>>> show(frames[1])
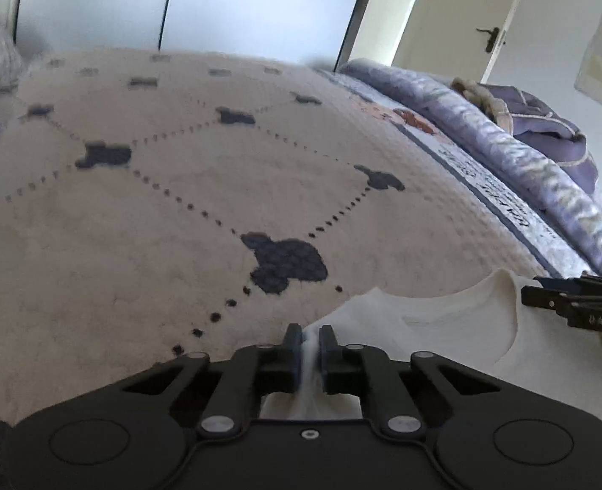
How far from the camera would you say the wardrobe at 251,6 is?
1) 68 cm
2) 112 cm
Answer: 2
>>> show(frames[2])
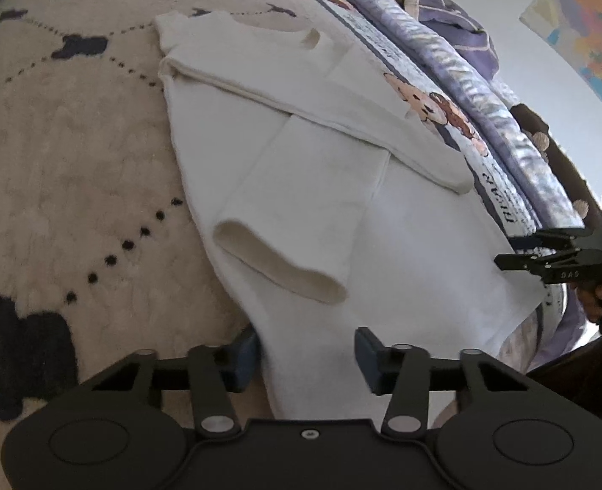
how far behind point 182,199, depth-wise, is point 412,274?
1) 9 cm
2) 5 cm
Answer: 2
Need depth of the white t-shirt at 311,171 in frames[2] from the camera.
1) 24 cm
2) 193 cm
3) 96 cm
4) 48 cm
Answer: 1
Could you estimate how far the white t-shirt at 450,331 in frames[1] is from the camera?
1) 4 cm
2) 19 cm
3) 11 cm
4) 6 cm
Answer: 2
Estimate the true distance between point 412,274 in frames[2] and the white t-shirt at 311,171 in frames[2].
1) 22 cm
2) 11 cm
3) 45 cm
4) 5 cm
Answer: 2
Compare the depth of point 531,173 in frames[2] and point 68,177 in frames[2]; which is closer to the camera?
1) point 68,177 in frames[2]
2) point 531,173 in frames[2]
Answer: 1
